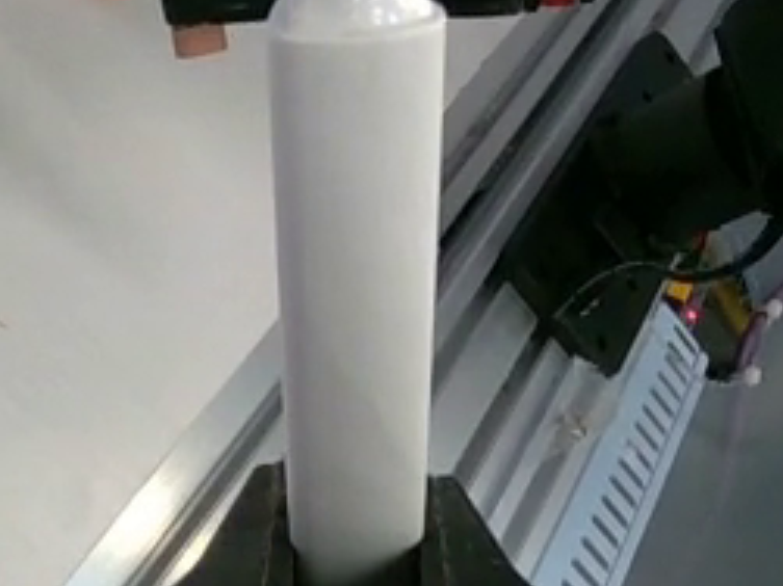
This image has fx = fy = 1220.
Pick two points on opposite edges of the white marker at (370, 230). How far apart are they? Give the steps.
Physical size ≈ 1.3 cm
Endpoints: (276, 230), (438, 230)
Size in the image = 438 − 276 = 162 px
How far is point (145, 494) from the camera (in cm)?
34.8
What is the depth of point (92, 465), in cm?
33.9
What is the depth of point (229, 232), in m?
0.396
